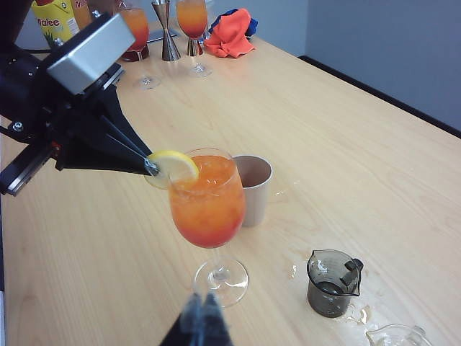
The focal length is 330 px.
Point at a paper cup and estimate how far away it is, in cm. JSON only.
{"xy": [255, 169], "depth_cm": 49.9}
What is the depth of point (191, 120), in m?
0.751
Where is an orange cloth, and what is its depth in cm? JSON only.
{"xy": [227, 40], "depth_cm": 101.9}
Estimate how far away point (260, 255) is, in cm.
46.8
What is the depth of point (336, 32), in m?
2.217
